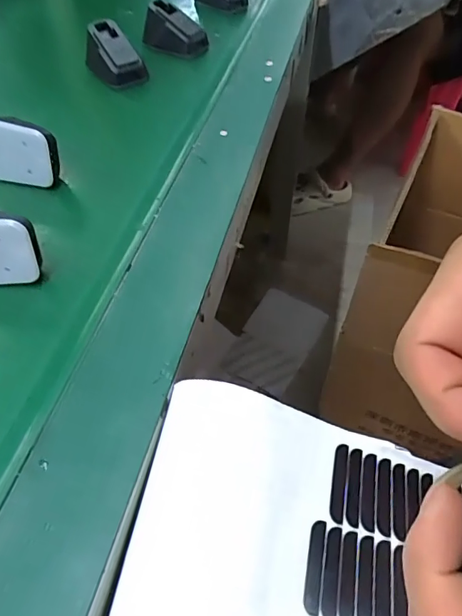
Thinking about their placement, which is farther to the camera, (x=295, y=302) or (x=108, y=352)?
(x=295, y=302)

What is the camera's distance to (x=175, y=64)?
20.65 inches

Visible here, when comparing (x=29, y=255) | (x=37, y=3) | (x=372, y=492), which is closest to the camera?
(x=372, y=492)

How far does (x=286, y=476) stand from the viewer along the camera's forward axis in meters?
0.223

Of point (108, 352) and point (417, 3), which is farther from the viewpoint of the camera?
point (417, 3)

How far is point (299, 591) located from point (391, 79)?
1.342 metres

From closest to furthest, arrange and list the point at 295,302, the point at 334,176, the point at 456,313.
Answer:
the point at 456,313 → the point at 295,302 → the point at 334,176

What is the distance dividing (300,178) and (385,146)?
1.200 ft

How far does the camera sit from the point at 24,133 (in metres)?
0.339

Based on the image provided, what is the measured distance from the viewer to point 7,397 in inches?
9.81

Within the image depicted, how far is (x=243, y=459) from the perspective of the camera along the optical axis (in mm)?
224

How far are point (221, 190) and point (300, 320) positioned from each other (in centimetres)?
79.4

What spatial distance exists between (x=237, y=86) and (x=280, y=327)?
0.735 meters

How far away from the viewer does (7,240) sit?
0.911 feet

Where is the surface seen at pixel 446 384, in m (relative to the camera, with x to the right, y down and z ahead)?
(0.061, 0.022, 0.133)

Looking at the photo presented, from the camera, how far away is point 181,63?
0.524 meters

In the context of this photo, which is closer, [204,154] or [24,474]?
[24,474]

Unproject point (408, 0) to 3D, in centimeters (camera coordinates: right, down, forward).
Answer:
(28.0, -48.6, 74.7)

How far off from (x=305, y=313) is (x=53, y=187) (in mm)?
852

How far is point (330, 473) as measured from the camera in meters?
0.234

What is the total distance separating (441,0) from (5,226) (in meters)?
0.781

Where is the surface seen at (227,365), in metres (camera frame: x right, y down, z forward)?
(-0.008, 0.131, 1.081)

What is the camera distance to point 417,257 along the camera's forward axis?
542 millimetres
